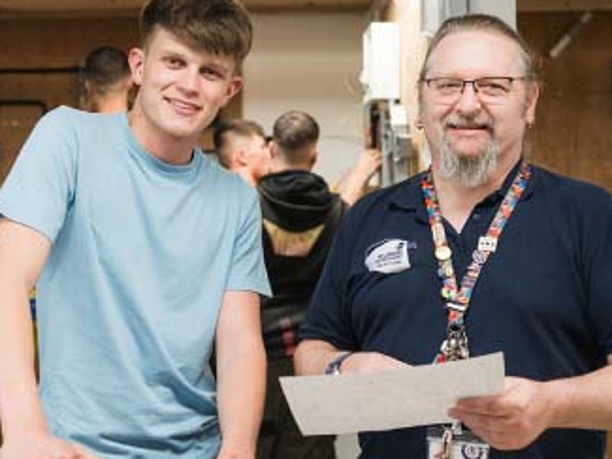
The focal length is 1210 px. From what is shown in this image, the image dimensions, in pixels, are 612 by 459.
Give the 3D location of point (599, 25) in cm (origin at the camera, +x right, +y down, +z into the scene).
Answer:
(154, -107, 650)

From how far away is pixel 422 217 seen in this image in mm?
1920

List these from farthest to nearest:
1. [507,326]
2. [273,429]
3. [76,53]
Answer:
1. [76,53]
2. [273,429]
3. [507,326]

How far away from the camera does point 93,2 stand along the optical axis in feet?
19.1

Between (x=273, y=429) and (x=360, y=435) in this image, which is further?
(x=273, y=429)

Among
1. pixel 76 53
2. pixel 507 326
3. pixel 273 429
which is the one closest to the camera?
pixel 507 326

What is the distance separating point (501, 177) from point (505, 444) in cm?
46

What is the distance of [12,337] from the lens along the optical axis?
1761mm

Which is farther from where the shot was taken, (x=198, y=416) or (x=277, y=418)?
(x=277, y=418)

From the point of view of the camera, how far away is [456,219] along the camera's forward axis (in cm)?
191

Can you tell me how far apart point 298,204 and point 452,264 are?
2.26m

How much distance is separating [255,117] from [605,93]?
6.05 feet

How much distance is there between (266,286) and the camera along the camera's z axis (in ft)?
6.70

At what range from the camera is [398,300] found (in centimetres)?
187

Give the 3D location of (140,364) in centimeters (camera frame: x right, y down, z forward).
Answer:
(-26, 21, 190)

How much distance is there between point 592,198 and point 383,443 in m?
0.49

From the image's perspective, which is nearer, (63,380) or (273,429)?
(63,380)

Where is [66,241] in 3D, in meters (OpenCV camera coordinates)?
(-0.38, 0.02, 1.91)

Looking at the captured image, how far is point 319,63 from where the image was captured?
635cm

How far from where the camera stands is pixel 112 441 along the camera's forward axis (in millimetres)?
1897

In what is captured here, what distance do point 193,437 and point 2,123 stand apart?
4.57 meters

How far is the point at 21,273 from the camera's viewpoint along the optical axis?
70.5 inches

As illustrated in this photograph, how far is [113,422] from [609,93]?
5095 mm
